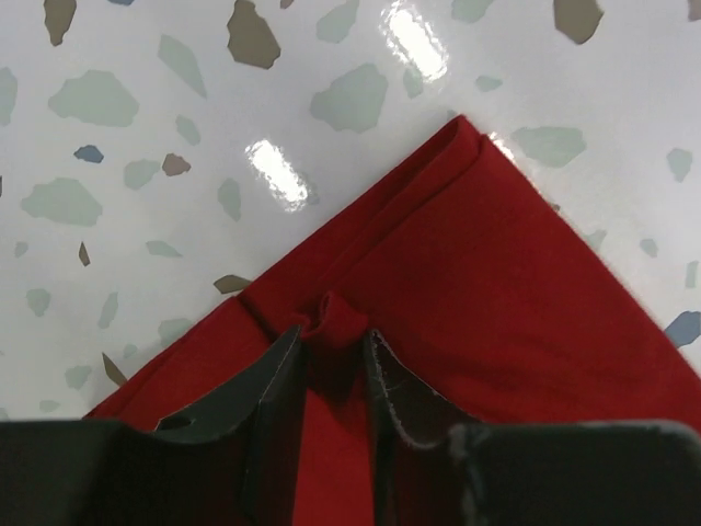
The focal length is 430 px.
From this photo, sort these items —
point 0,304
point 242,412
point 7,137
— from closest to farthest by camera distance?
point 242,412 → point 7,137 → point 0,304

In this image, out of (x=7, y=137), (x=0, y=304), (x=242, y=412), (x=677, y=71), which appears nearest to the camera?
(x=242, y=412)

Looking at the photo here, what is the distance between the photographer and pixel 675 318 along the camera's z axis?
0.526 ft

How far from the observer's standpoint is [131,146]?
16.2 centimetres

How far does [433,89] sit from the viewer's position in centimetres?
14.5

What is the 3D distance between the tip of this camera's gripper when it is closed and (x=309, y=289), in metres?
0.026

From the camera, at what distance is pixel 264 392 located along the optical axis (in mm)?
88

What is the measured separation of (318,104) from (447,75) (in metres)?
0.046

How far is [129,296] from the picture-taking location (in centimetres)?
18.1

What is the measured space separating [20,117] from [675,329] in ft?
0.869

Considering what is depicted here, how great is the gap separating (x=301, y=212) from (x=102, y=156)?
0.081 metres

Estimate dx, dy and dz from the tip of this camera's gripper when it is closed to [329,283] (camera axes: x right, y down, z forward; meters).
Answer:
(-0.003, -0.018, 0.015)

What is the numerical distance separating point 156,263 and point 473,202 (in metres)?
0.128

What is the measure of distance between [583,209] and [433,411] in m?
0.110

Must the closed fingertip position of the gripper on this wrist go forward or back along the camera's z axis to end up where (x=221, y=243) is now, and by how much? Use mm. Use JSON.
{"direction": "forward", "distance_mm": 22}

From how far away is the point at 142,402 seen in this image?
0.182 metres

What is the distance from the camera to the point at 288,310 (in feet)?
0.560

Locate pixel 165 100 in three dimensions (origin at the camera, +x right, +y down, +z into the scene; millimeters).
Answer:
(-70, -61, 156)

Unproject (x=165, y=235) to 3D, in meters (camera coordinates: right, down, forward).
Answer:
(-0.077, -0.013, 0.171)

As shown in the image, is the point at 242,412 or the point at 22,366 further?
the point at 22,366

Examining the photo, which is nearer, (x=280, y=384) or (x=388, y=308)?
(x=280, y=384)

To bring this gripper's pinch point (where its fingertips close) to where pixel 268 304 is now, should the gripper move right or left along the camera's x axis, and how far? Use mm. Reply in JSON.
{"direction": "left", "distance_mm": 27}

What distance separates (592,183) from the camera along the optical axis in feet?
0.489

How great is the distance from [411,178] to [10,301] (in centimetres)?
18.4

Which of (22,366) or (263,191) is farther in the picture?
(22,366)

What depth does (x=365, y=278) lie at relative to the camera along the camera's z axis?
6.35 inches

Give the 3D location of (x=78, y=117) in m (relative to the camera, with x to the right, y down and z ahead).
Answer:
(-0.106, -0.057, 0.161)
